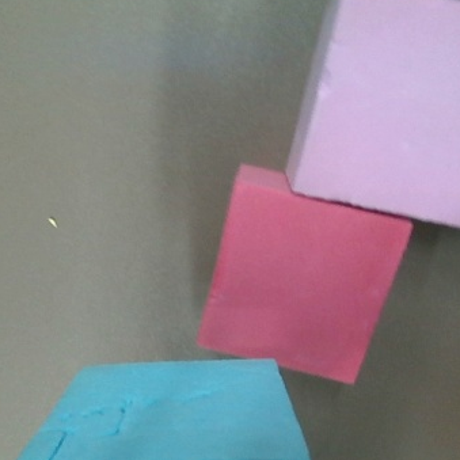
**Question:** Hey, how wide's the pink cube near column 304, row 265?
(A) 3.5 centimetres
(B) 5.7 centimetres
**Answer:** B

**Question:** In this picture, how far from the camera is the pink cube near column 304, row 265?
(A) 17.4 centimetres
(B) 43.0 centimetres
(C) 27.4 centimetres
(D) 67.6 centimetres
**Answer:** A

